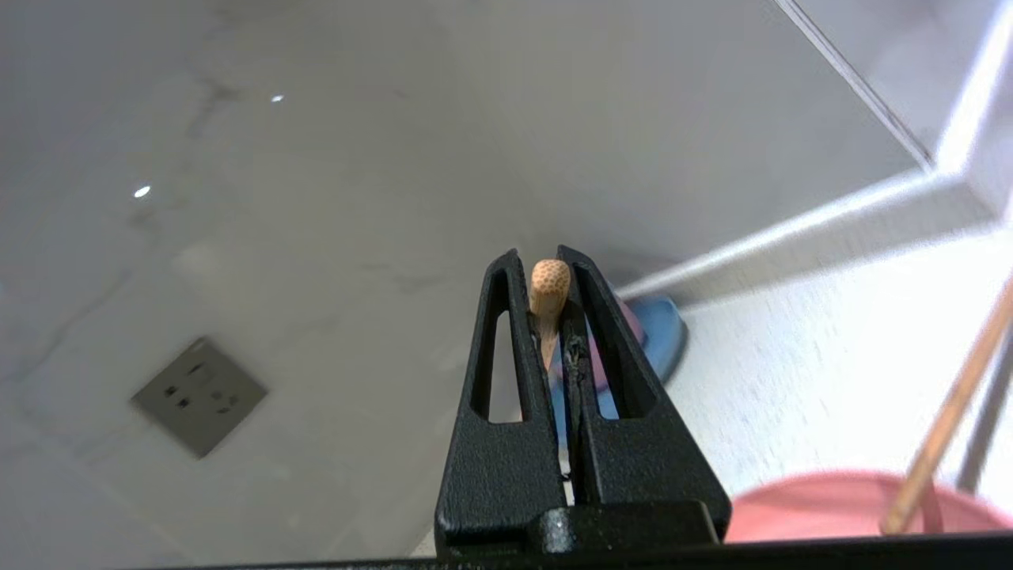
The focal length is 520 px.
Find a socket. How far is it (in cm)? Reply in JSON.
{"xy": [198, 396], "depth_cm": 50.2}
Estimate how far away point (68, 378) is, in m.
0.466
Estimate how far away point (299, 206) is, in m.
0.573
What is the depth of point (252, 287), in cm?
53.9
